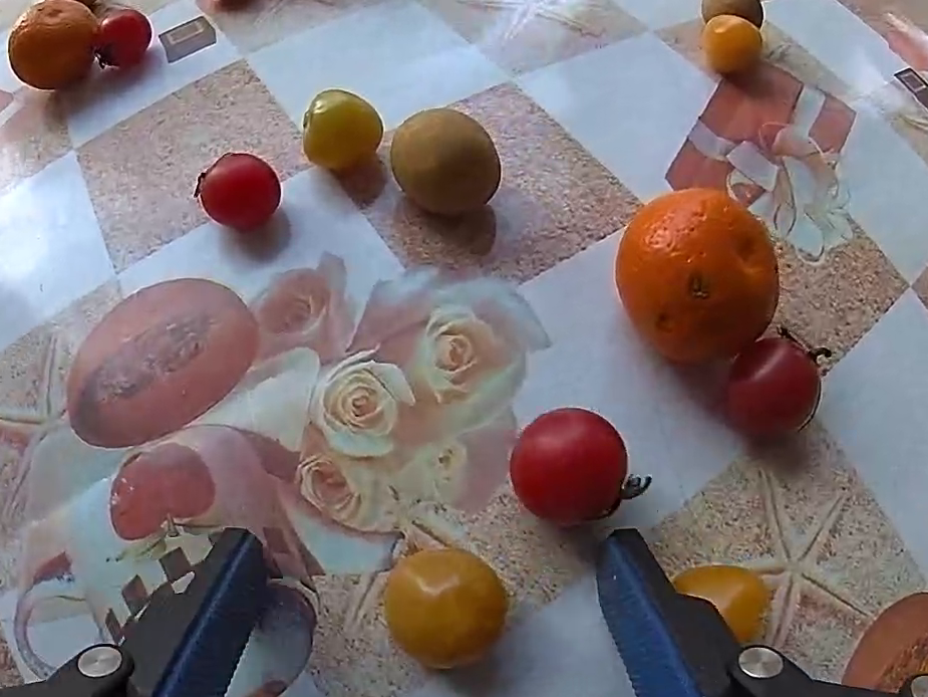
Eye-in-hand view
Seen from the wrist camera, is moving the orange-yellow tomato at (x=442, y=595) toward the red cherry tomato at (x=236, y=191) a move to the right or to the left? Format: JSON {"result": "left"}
Quick one: in the image, is the orange-yellow tomato at (x=442, y=595) down or up from the red cherry tomato at (x=236, y=191)? Format: JSON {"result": "down"}
Would you say the orange-yellow tomato at (x=442, y=595) is narrower than 52 mm? Format: JSON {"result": true}
Is the gripper opening of 8 mm too narrow to fit around the red cherry tomato at (x=236, y=191)? Format: JSON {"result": true}
